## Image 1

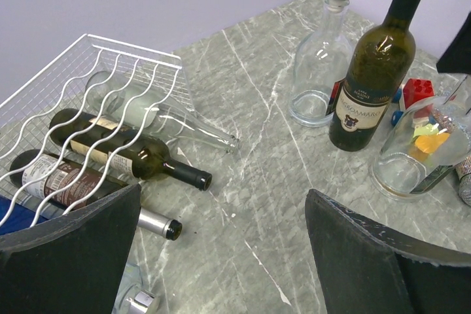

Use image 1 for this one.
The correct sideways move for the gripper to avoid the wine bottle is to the left.
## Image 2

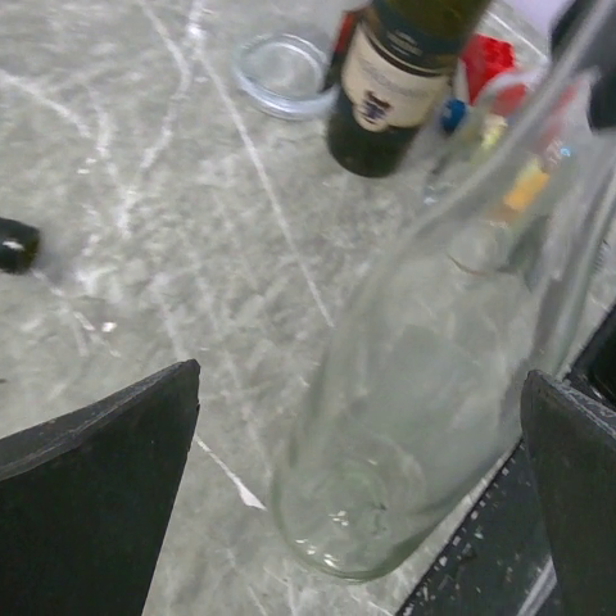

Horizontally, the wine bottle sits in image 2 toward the right.
